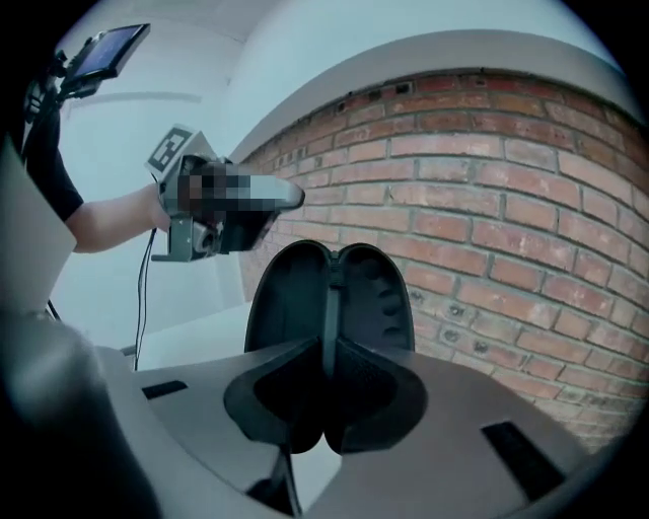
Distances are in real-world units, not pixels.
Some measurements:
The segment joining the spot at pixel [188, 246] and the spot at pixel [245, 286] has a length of 123 cm.
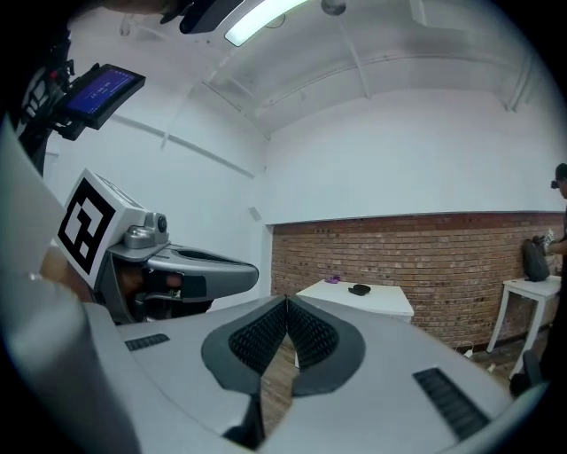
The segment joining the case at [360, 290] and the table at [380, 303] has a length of 23 cm.
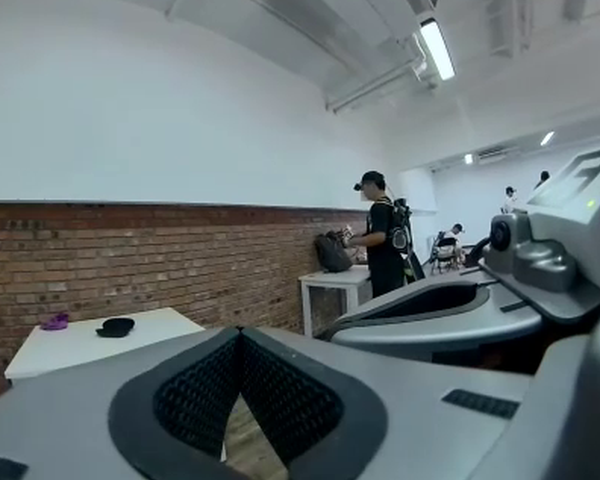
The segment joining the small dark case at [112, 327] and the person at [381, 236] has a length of 192 cm.
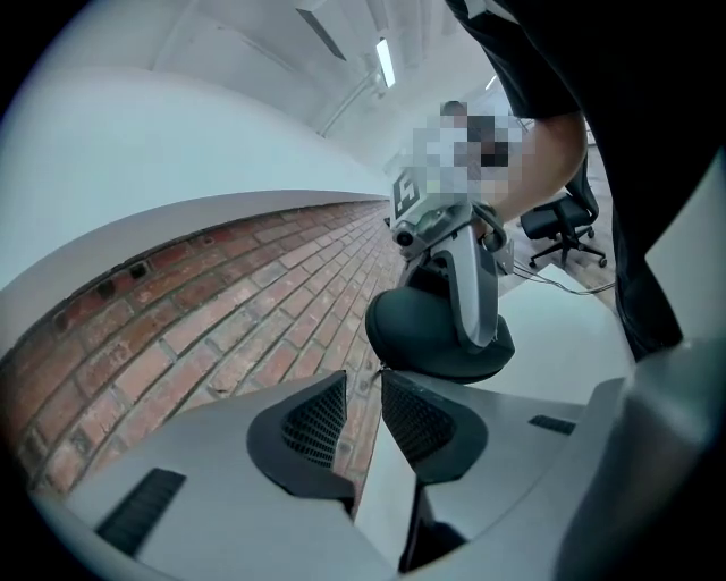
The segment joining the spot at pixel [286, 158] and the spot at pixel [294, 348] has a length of 79 cm.
